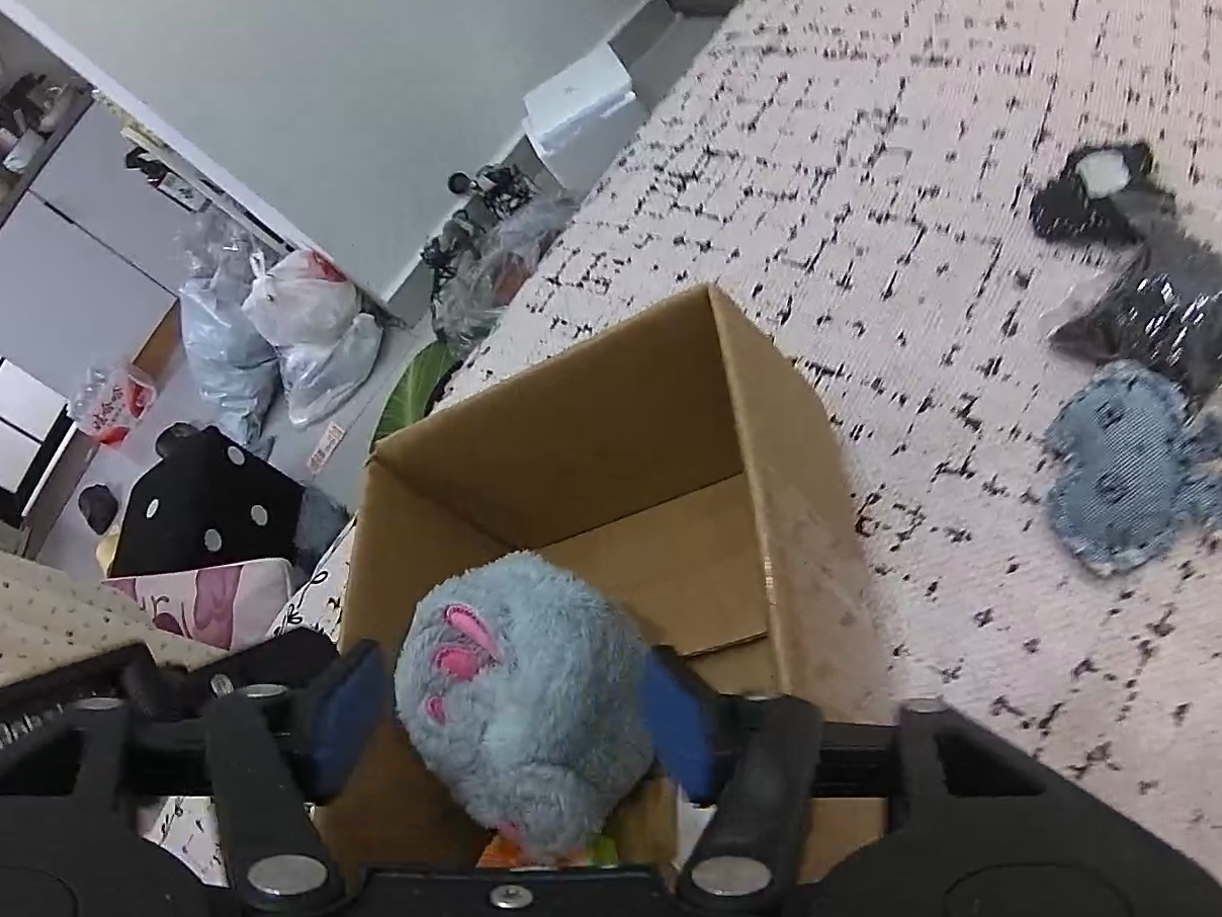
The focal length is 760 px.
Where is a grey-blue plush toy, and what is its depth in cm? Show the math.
Location: (520, 669)
Opposite edges: (451, 792), (603, 597)
Apparent size = √((603 − 451)² + (792 − 597)²) = 247 px
Physical size ≈ 7.7 cm
Depth = focal length × physical size / apparent size = 760 × 7.7 / 247 = 23.7 cm
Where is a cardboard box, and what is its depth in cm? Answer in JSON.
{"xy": [667, 460], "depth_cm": 27.4}
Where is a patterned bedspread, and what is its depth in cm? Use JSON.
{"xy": [852, 153], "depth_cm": 31.3}
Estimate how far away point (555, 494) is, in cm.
29.6
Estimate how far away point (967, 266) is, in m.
0.252
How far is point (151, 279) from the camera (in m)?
2.123
